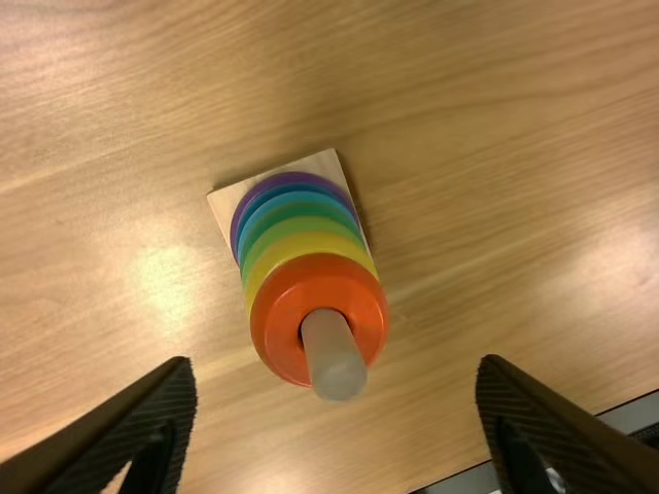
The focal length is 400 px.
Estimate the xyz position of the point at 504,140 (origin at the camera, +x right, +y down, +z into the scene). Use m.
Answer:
(0.121, -0.074, 0.284)

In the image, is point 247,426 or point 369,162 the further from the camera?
point 247,426

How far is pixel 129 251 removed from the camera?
0.262 meters

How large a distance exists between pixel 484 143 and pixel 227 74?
178 mm

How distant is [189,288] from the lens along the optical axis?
27.4 cm

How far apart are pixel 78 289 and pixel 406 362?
0.787 feet

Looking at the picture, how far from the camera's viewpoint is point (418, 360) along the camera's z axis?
319 millimetres

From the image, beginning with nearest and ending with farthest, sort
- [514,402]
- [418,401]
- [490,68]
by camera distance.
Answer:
[514,402] < [490,68] < [418,401]

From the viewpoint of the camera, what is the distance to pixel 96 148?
24.3 cm

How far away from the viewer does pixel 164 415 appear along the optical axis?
0.068 meters

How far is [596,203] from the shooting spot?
1.014 ft

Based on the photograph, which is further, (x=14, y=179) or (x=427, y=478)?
(x=427, y=478)

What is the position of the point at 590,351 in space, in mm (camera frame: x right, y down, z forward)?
(223, 92, 345)

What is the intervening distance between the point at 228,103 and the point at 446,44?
0.146 m

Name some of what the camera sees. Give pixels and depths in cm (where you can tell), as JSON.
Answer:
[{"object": "orange ring", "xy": [273, 320]}, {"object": "pale peg", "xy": [337, 360], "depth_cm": 10.8}]

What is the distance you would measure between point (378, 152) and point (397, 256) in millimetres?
76

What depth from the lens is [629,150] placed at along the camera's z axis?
302 millimetres

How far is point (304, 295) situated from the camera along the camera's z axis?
5.32 inches
